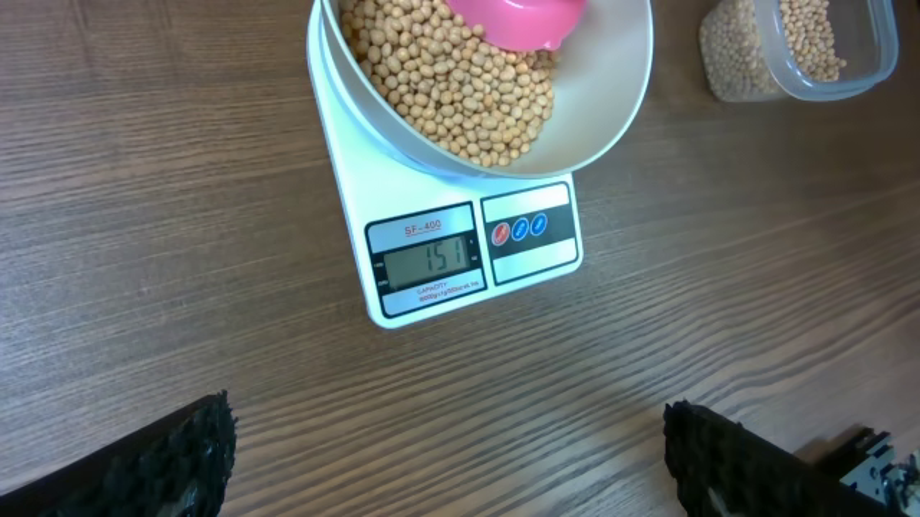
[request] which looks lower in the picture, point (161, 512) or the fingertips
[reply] point (161, 512)
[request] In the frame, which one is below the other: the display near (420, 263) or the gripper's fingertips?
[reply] the gripper's fingertips
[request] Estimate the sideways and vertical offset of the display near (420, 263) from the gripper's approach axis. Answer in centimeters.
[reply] left: 2.4 cm, down: 4.8 cm
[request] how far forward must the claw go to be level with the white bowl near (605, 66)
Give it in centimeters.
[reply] about 20.5 cm
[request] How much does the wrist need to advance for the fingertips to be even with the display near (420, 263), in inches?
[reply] about 6.7 in
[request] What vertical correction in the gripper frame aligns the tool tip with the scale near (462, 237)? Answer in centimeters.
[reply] down: 3.9 cm
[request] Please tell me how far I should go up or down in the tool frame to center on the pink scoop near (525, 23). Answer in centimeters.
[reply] up: 7.6 cm
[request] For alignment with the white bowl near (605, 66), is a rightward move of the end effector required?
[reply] yes
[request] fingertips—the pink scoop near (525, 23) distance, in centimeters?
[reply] about 21.2 cm
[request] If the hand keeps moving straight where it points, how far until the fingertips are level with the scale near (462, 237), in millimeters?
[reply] about 186 mm
